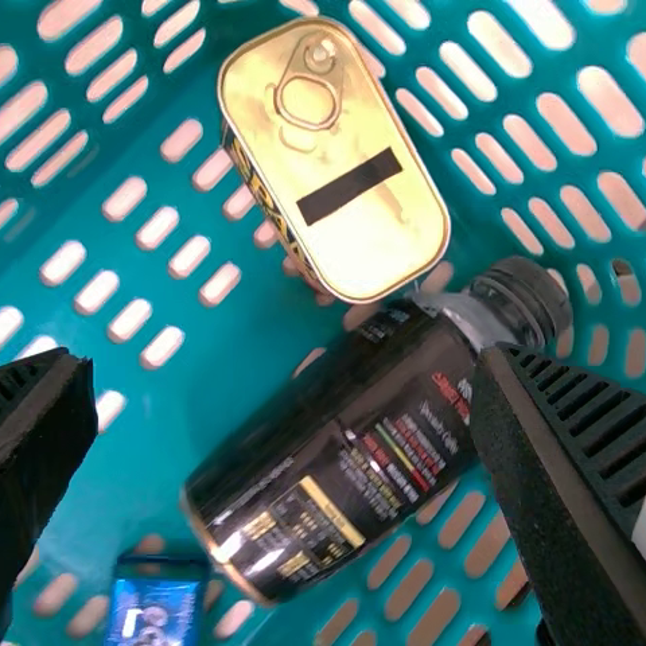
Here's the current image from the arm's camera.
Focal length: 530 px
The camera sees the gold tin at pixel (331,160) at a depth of 19.2 centimeters.
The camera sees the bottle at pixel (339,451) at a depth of 18.1 centimeters.
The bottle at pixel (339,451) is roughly 6.8 centimeters across.
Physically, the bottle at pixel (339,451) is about 16.3 centimeters in length.
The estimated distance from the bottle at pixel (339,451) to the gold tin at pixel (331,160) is 10.4 centimeters.
